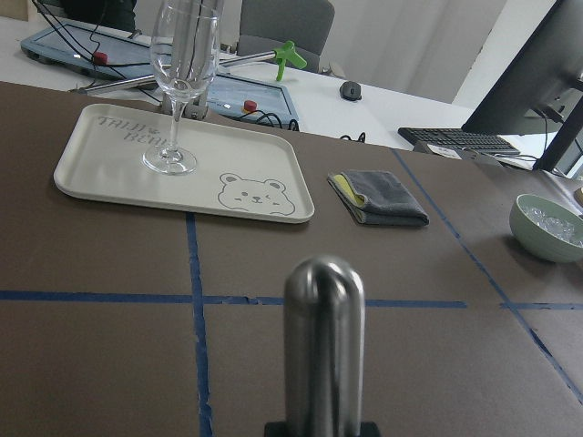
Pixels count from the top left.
Relative to the camera, is point (x=328, y=317) farther off than point (x=383, y=215)? Yes or no?
No.

Hey, which is nearer the camera, point (x=455, y=317) or point (x=354, y=372)?
That's point (x=354, y=372).

What is the distance between the camera and point (x=141, y=378)?
That's 32.3 cm.

